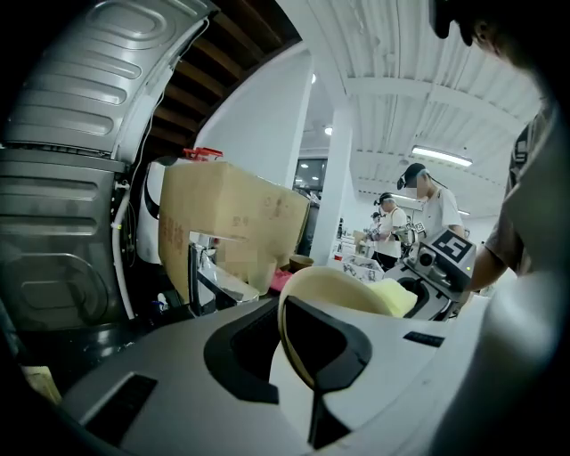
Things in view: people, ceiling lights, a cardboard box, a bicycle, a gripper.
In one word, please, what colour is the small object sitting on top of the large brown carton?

Red

How far would I have to move to get from pixel x=274, y=117 to the point at pixel x=335, y=288 in a straight line (mm)? A rough figure will do.

approximately 1167 millimetres

What's the camera depth reading for the point at pixel x=335, y=288 (mm)? A rough figure will do.

approximately 138 millimetres

how far away is pixel x=359, y=200 from the camera in this shot
[mm] A rough figure will do.

approximately 4693 millimetres

Is pixel x=289, y=182 nearer to the camera than pixel x=200, y=207, or the other way round?

pixel x=200, y=207

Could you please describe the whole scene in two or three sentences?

A gripper with black fingertips is beside a cream-coloured, rounded object, with a large cardboard box behind it on the left. On the right, a person stands close to the camera near a second device with a black-and-white square marker, and other people in caps and light tops stand further back. The room has white walls and a ribbed white ceiling with bright lights, and there are ridged metallic panels on the far left.

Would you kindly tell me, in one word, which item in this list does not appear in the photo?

Bicycle

